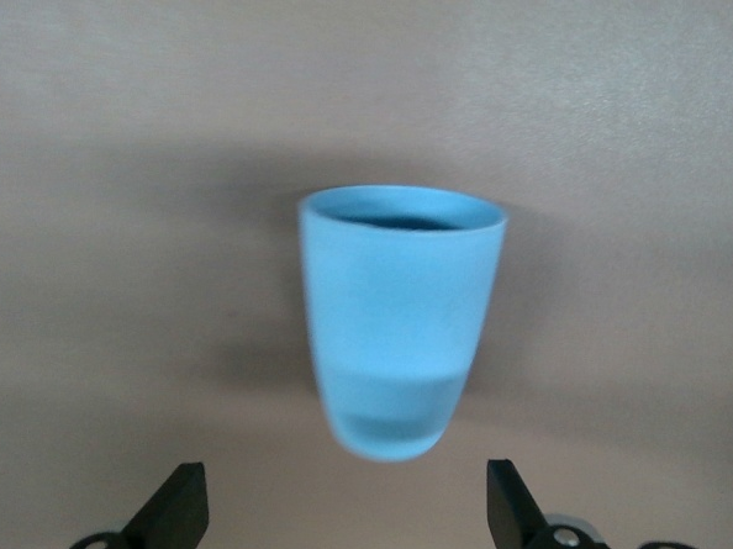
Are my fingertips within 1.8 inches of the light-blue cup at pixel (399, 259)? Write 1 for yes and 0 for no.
0
